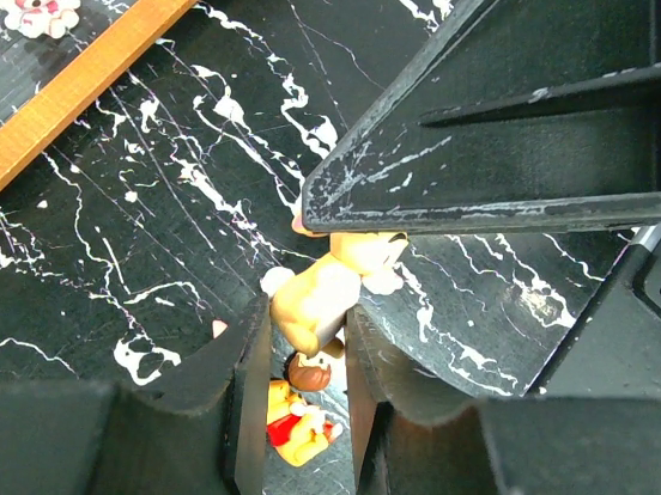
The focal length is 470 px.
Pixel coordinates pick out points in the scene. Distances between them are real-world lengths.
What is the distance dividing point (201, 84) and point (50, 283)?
147 mm

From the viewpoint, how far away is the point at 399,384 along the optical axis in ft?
0.27

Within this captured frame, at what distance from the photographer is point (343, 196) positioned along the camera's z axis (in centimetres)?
11.0

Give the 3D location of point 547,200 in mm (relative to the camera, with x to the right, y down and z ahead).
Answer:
(44, -10, 95)

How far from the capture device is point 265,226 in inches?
11.00

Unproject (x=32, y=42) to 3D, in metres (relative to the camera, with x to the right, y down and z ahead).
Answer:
(-0.179, -0.123, 0.273)

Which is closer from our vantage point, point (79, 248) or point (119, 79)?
point (79, 248)

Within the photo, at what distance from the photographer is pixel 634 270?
314 mm

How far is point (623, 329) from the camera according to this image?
12.02 inches

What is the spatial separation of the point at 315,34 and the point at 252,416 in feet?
0.92

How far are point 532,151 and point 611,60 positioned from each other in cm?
2.2

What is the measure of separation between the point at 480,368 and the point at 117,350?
0.699ft

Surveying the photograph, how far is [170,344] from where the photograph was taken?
0.848 feet

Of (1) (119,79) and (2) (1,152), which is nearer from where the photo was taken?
(2) (1,152)

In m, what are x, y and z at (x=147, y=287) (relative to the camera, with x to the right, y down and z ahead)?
(-0.104, 0.023, 0.262)

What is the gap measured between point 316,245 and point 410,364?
191 millimetres

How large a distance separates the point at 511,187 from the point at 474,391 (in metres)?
0.22

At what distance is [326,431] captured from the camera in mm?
242

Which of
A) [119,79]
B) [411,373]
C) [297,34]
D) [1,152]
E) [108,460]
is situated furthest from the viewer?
[297,34]

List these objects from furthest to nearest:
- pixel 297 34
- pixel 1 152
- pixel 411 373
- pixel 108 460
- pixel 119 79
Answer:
pixel 297 34 → pixel 119 79 → pixel 1 152 → pixel 411 373 → pixel 108 460

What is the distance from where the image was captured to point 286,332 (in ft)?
0.43

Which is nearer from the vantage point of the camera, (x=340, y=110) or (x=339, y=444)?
(x=339, y=444)

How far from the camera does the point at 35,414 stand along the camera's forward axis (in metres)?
0.03
